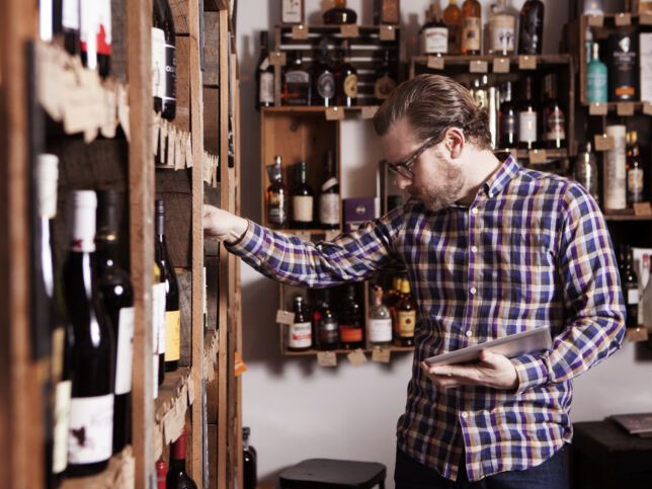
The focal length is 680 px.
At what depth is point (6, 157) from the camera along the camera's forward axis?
0.40m

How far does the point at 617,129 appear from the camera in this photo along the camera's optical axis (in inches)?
130

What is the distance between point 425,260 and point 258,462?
212cm

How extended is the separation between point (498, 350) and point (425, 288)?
357mm

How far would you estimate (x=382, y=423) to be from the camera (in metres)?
3.51

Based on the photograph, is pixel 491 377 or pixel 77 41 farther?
pixel 491 377

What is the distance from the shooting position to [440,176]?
174 cm

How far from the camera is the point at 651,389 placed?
3.57 m

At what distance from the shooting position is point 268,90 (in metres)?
3.26

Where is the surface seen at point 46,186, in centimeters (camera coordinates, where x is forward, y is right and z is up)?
(64, -26, 5)

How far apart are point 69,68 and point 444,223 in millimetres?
1312

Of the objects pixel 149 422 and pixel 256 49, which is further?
pixel 256 49

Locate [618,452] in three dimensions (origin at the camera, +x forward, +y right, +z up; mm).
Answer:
(2996, 1300, -924)

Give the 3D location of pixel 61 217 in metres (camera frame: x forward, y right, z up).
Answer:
(0.98, -0.38, 0.04)

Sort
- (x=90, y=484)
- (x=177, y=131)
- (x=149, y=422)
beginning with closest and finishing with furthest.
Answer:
(x=90, y=484) → (x=149, y=422) → (x=177, y=131)

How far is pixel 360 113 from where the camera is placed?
10.9 ft

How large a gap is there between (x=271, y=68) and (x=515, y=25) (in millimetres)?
1270

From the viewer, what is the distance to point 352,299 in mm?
3271

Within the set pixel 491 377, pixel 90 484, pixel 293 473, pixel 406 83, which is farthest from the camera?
pixel 293 473

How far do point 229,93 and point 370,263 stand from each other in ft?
2.12

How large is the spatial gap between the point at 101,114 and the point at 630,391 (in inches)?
139

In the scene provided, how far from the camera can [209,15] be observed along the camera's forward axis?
1762 mm
